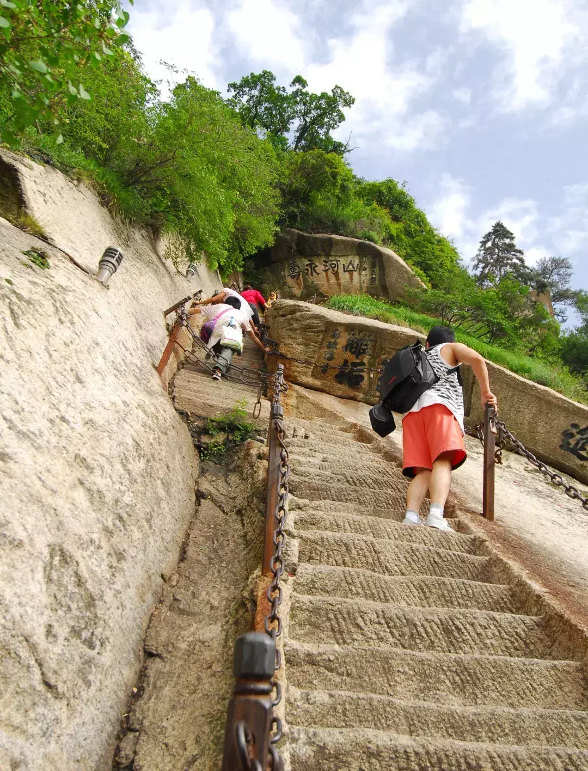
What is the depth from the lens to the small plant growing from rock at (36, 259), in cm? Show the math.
Opposite edges: (23, 251), (49, 267)
Physical span parallel to the image plane: about 23.6 cm
Span in the image = sqrt((49 - 23)^2 + (267 - 251)^2) = 31 px
Focal length: about 500 px
Distance = focal length * physical span / span in the image = 500 * 23.6 / 31 = 380.6 cm
